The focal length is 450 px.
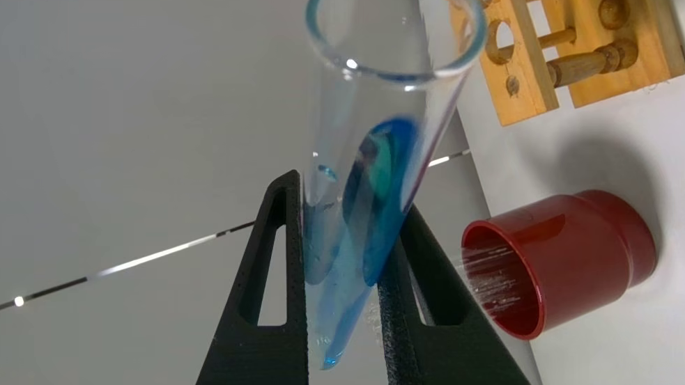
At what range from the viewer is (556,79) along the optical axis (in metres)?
0.241

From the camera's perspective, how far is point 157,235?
38.7 centimetres

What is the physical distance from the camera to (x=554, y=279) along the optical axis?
27.1 cm

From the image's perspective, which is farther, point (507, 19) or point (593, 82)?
point (593, 82)

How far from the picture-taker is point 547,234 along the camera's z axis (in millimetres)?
283

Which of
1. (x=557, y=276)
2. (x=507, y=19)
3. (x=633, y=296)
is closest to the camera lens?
(x=507, y=19)

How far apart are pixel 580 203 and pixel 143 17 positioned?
0.377 meters

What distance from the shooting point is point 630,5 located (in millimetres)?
250

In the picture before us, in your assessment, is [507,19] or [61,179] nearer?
[507,19]

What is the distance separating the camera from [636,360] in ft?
1.130

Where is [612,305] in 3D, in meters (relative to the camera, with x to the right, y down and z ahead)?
(0.198, 0.084, 0.348)

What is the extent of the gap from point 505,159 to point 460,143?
6.5 centimetres

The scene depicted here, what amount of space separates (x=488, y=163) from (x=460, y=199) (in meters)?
0.049

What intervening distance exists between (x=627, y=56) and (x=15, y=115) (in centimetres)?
44.0

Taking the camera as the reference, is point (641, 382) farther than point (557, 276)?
Yes

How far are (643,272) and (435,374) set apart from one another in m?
0.285

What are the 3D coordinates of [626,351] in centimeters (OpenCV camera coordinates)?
(21.0, 11.9, 35.1)

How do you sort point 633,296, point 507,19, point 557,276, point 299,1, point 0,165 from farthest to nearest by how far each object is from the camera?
point 299,1 > point 0,165 > point 633,296 > point 557,276 > point 507,19

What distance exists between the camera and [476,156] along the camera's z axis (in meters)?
0.453

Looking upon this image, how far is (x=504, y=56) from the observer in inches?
9.66

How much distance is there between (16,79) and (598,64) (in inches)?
16.73

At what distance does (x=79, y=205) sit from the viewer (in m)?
0.370

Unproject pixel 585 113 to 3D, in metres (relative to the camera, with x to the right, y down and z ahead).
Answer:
(0.160, -0.053, 0.317)
